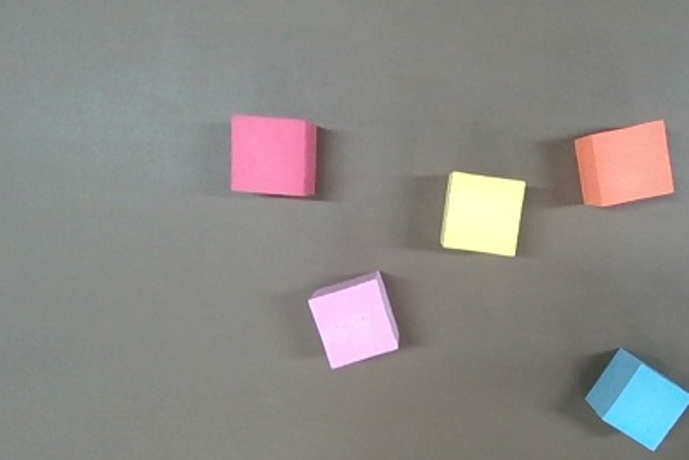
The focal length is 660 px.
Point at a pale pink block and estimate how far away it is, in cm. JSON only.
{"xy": [354, 316], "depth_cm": 55.5}
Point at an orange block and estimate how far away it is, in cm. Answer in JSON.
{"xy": [626, 166], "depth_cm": 54.3}
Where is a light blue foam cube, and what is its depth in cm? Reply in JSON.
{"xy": [633, 396], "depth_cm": 58.1}
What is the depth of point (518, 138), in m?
0.593
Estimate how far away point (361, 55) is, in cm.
57.2
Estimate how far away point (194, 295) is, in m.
0.603
